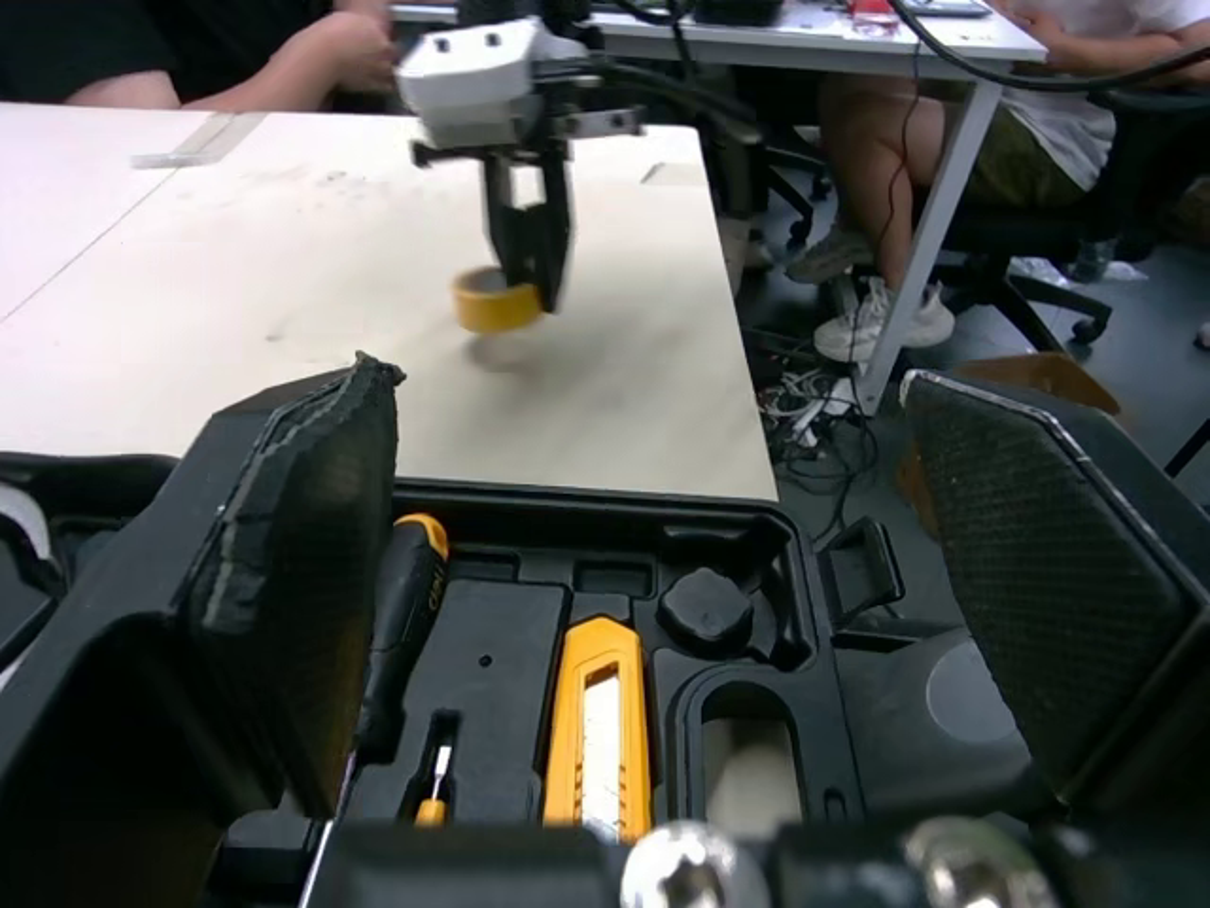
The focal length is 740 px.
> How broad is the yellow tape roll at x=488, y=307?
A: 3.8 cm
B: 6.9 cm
A
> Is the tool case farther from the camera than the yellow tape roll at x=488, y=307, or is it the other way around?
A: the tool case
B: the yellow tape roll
B
